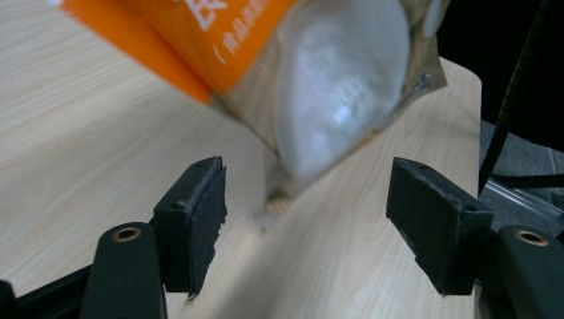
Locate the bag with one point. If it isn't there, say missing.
(333, 85)
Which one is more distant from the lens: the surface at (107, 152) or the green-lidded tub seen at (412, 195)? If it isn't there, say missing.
missing
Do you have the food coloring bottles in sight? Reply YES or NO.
NO
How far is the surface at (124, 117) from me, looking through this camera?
20.1 cm
